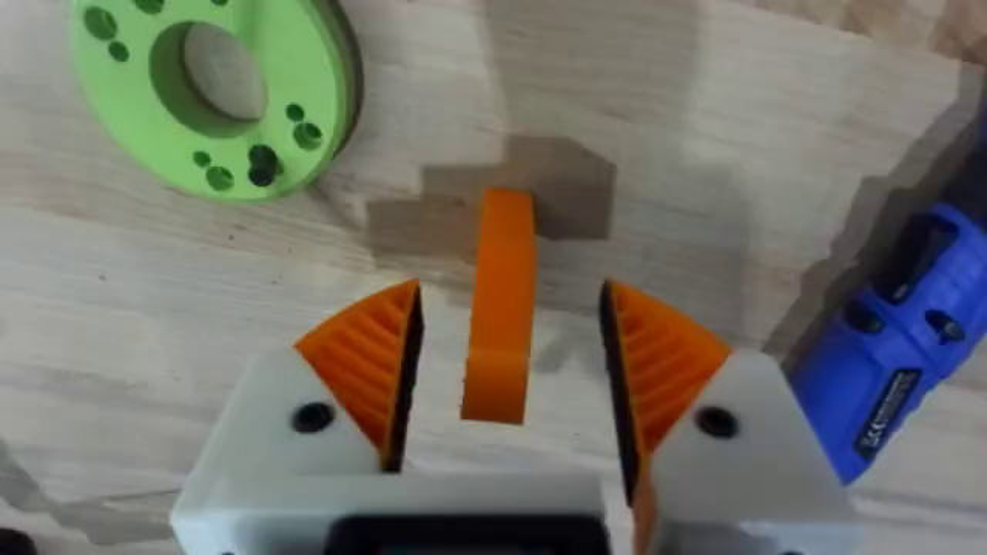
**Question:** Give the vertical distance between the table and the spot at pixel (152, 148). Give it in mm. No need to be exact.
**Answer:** 20 mm.

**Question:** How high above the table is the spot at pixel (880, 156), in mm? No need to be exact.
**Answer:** 0 mm.

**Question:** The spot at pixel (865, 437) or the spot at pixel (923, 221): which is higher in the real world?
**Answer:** The spot at pixel (865, 437).

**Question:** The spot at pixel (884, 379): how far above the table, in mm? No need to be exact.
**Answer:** 41 mm.

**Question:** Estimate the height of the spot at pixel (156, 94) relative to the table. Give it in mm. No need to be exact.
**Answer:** 21 mm.

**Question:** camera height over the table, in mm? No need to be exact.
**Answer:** 208 mm.

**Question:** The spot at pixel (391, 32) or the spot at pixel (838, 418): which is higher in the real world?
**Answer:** The spot at pixel (838, 418).

